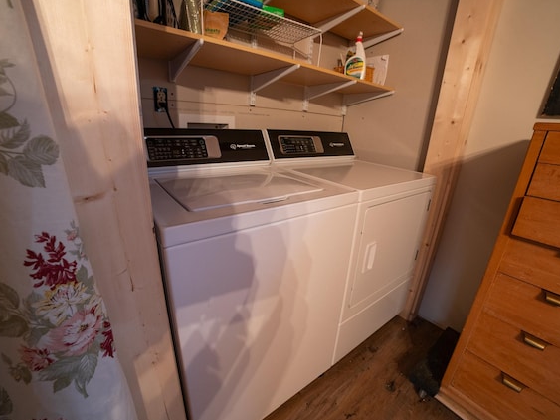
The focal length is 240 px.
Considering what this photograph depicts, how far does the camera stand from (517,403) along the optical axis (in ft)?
3.29

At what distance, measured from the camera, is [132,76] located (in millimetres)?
504

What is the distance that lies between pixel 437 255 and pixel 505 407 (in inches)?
34.3

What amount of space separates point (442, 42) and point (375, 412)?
2.17 meters

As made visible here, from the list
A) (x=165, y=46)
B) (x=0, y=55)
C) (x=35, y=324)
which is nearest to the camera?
(x=0, y=55)

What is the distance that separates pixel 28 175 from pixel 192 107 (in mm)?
1149

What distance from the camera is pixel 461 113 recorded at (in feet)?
4.46

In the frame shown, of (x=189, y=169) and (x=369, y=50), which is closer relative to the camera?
(x=189, y=169)

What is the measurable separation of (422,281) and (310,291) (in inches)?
45.9

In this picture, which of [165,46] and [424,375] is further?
[424,375]

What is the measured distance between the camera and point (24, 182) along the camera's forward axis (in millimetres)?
375

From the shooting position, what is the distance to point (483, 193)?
1.43 meters

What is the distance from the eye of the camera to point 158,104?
1279 mm

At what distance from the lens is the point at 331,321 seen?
3.83ft

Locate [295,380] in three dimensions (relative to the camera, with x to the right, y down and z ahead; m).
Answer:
(0.08, 0.81, 1.15)

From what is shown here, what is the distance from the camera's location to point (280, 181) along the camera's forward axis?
1.06 meters

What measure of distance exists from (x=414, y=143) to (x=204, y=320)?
1.69 meters

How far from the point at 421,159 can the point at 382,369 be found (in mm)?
1392

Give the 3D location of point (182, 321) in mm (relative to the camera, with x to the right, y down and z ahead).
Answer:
(-273, 317, 707)

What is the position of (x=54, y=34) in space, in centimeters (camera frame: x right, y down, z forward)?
(-36, -28, 42)

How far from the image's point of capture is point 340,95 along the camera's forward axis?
1993 mm

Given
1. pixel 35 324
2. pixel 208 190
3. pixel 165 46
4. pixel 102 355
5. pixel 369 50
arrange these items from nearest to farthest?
pixel 35 324 → pixel 102 355 → pixel 208 190 → pixel 165 46 → pixel 369 50
